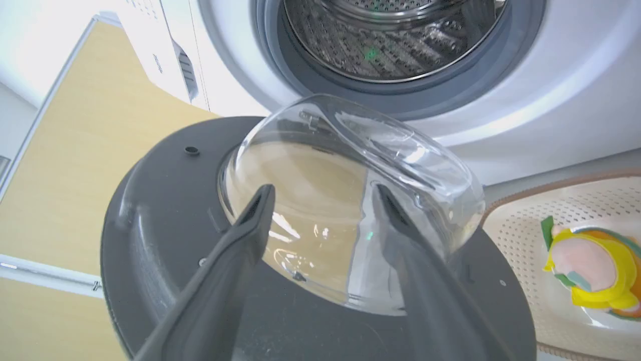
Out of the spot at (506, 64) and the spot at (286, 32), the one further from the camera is the spot at (286, 32).
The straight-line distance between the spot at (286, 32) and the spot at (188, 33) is 0.144 m.
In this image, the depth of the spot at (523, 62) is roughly 0.301 m.
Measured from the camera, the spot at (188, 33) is 0.347 m away.
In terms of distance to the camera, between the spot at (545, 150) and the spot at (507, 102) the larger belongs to the spot at (545, 150).
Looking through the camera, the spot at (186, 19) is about 0.322 m away.
